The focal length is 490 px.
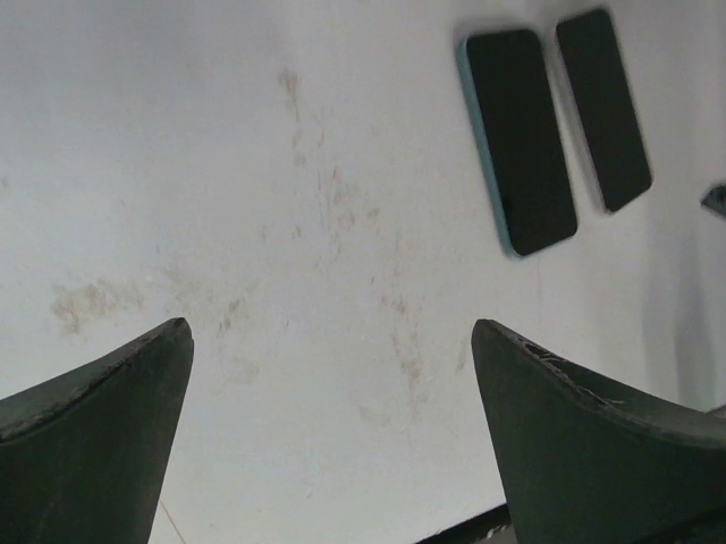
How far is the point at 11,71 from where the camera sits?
0.190m

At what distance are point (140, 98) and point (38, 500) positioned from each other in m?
0.190

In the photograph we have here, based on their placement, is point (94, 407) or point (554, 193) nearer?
point (94, 407)

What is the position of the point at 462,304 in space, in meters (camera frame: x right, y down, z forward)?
(0.062, 0.020, 0.310)

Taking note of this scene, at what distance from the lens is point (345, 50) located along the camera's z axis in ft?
0.883

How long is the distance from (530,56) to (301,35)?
165 mm

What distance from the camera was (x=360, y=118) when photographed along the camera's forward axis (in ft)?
0.896

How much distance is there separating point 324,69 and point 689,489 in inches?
9.86

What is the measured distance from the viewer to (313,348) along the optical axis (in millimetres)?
257

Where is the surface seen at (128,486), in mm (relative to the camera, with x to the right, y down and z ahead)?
(-51, 47, 103)

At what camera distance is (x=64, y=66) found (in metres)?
0.199

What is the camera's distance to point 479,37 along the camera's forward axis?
12.20 inches

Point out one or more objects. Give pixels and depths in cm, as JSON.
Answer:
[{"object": "plain dark phone", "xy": [602, 108], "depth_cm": 37.2}, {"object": "teal-edged phone", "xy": [520, 138], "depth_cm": 32.7}]

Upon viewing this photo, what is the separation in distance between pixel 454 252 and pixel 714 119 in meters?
0.340

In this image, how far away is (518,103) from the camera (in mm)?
326

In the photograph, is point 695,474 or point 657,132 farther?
point 657,132

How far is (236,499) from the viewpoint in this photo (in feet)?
0.771

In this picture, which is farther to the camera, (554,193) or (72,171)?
(554,193)
